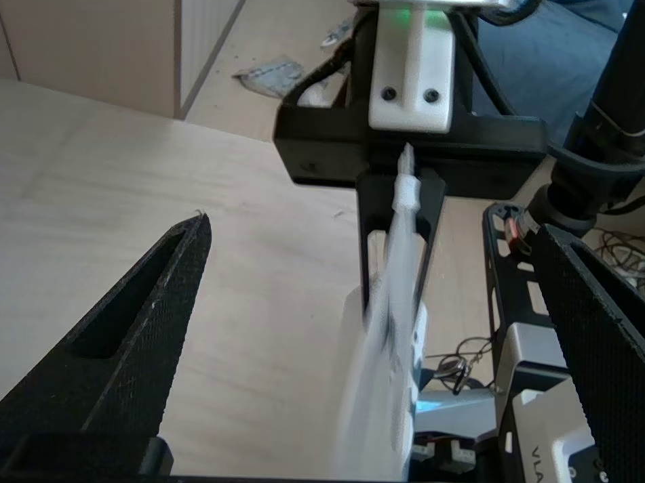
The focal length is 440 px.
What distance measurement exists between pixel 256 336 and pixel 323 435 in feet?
0.244

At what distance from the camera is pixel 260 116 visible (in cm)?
164.1

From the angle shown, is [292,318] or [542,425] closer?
[292,318]

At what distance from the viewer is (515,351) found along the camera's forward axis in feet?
1.669

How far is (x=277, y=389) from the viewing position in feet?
0.873

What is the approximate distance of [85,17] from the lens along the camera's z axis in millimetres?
331

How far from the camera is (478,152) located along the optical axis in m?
0.147

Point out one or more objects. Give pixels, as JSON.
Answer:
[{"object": "bag", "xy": [376, 375]}]

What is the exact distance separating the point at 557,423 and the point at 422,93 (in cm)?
39.4

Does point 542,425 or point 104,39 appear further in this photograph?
point 542,425

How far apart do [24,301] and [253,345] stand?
0.136 meters

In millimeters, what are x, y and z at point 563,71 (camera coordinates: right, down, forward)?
(676, -477, 1207)

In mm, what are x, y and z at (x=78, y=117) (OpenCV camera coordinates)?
(-195, -99, 358)

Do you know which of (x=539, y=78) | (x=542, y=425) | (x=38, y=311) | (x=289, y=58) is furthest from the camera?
(x=289, y=58)

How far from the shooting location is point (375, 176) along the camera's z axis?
0.162 meters

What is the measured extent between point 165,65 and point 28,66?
111mm

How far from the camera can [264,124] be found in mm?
1612

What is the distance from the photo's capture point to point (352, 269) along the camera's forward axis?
0.338 m
